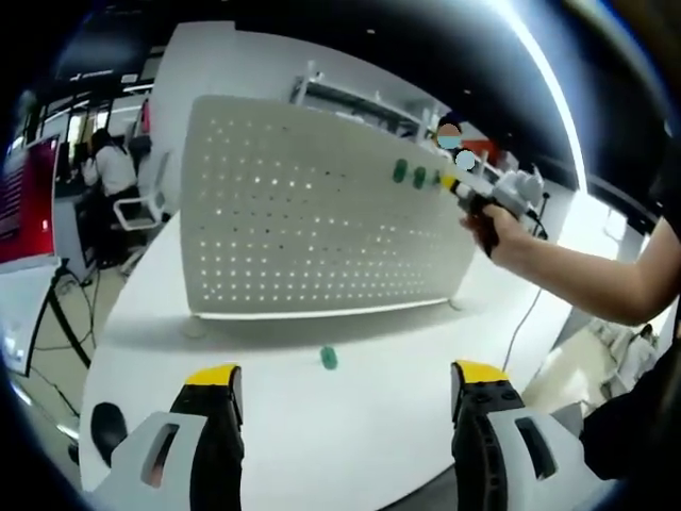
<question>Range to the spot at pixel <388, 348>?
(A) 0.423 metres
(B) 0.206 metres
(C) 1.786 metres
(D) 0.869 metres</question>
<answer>(A)</answer>
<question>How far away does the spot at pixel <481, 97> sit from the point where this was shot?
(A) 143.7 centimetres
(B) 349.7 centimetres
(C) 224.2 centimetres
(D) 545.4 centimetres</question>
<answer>(C)</answer>
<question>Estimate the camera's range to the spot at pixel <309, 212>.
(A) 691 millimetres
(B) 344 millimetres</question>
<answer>(B)</answer>
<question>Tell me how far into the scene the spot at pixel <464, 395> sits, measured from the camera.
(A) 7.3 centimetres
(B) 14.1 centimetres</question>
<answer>(A)</answer>
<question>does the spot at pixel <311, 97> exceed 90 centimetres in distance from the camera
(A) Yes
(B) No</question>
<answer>(A)</answer>
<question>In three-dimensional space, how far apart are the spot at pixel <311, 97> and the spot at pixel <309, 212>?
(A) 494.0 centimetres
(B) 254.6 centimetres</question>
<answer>(B)</answer>
